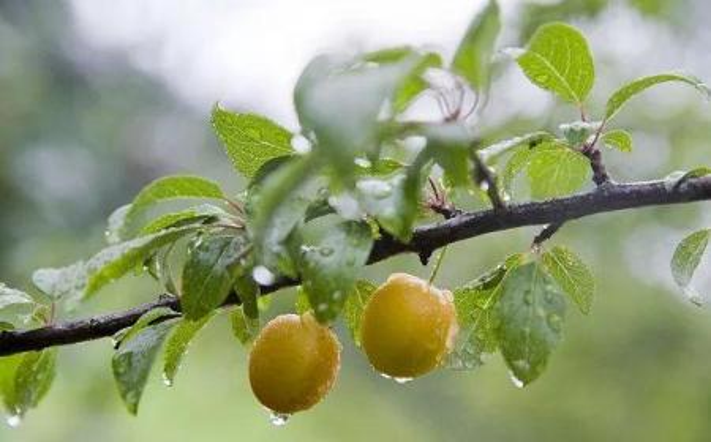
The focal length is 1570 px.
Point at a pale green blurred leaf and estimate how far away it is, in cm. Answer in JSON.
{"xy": [155, 198], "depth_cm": 48.7}
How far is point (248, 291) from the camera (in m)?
0.479
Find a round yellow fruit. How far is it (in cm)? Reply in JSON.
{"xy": [408, 327], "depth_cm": 47.9}
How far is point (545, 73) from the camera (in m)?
0.502
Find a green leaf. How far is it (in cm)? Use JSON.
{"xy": [528, 321], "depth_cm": 47.2}
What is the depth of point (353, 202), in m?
0.450
